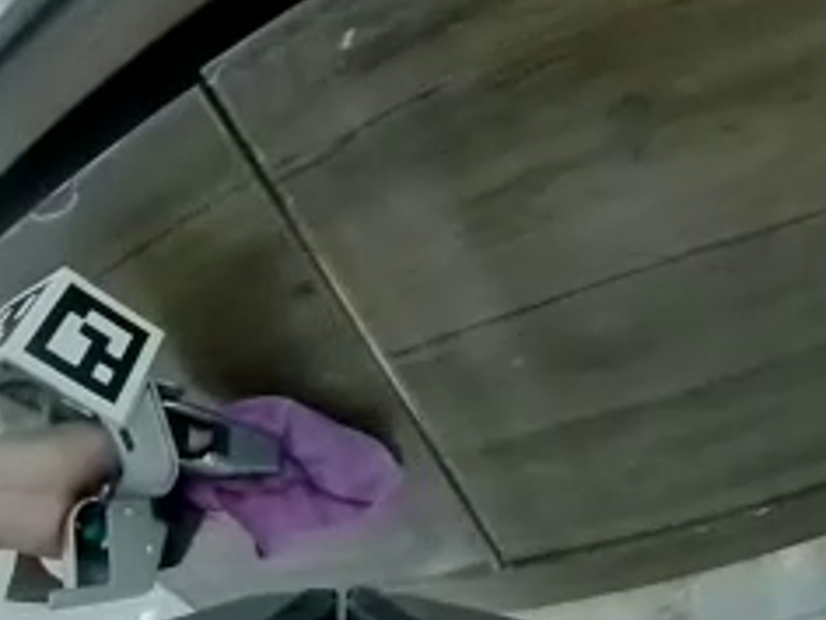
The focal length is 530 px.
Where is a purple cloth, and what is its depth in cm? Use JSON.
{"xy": [341, 478], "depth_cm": 34.5}
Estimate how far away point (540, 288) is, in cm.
28.8
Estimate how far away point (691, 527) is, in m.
0.377
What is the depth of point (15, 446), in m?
0.233
